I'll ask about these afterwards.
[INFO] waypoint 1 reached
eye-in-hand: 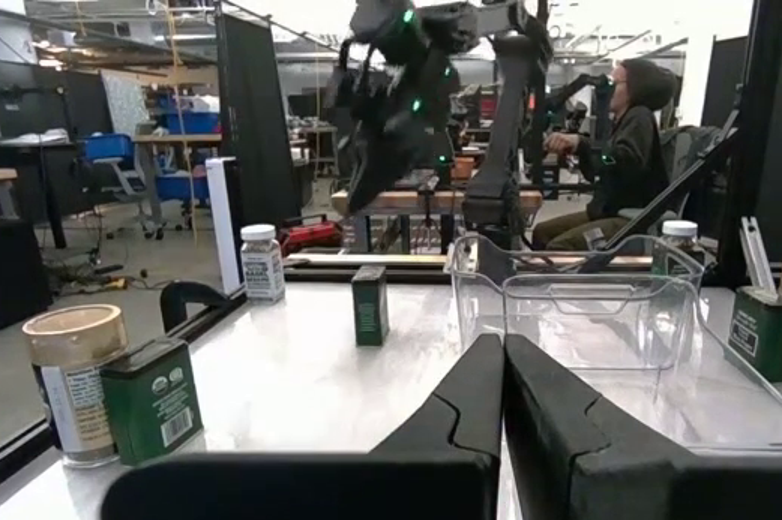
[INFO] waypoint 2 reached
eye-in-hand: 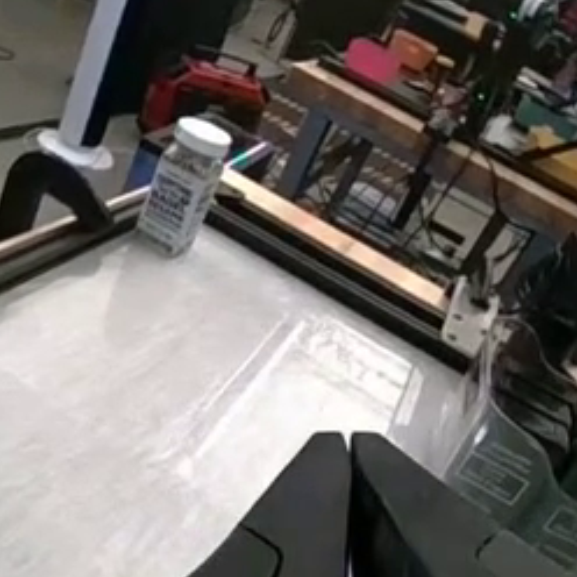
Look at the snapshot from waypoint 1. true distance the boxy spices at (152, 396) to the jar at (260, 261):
34.1 cm
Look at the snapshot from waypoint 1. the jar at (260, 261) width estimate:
5.5 cm
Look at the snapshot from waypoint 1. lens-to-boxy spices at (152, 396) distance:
36.3 cm
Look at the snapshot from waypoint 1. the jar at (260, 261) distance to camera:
68.1 cm
